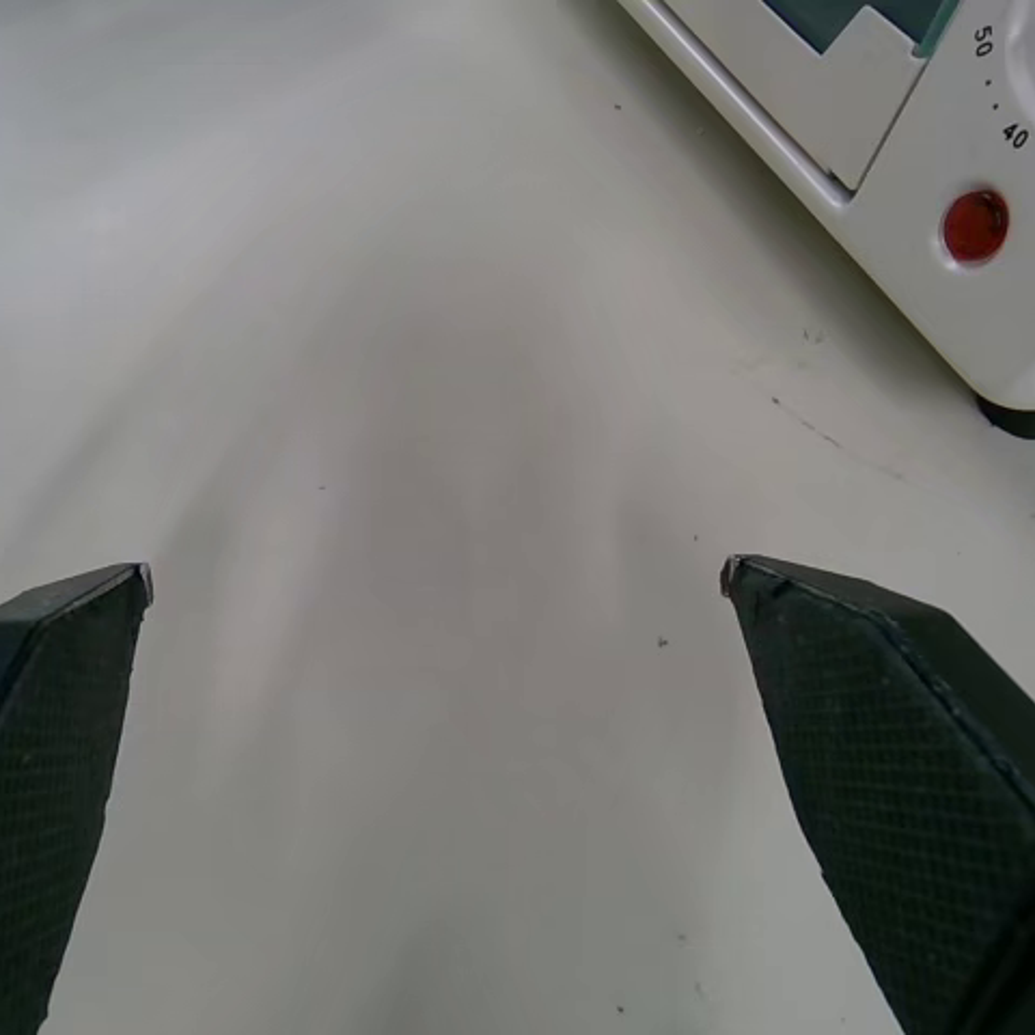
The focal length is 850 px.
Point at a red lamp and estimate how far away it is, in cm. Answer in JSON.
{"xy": [977, 223], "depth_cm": 14.1}
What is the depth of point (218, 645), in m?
0.14
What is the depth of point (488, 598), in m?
0.14
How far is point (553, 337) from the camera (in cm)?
17.5
